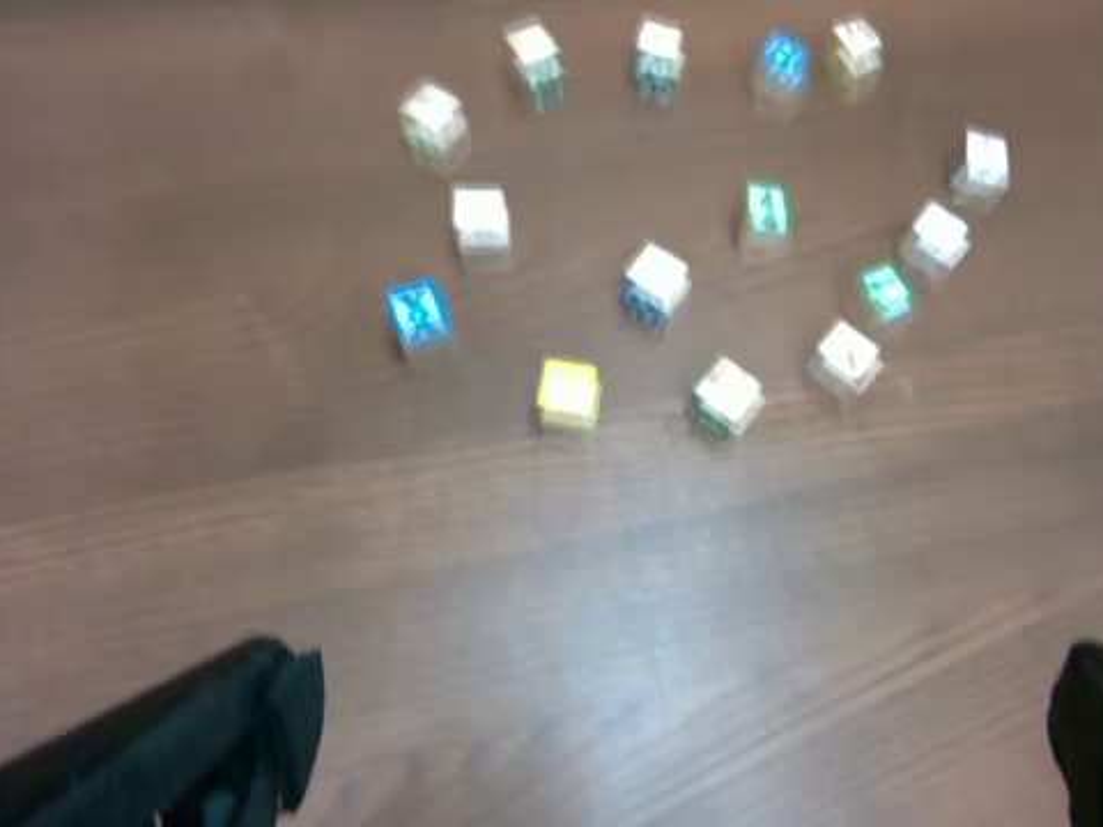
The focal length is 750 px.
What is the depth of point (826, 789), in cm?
38.1
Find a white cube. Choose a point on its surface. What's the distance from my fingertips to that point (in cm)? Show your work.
Where the fingertips would meet: at (649, 678), depth ≈ 9.5 cm
White cube: at (846, 366), depth ≈ 45.0 cm
Forward = object depth − fingertip depth = 45.0 − 9.5 = 35.5 cm
Right of the fingertips ≈ 11.5 cm
Down from the fingertips ≈ -6.3 cm
Distance = √(forward² + right² + down²) = √(35.5² + 11.5² + (-6.3)²) = 37.8 cm
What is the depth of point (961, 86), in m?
0.60
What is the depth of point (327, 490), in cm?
40.8
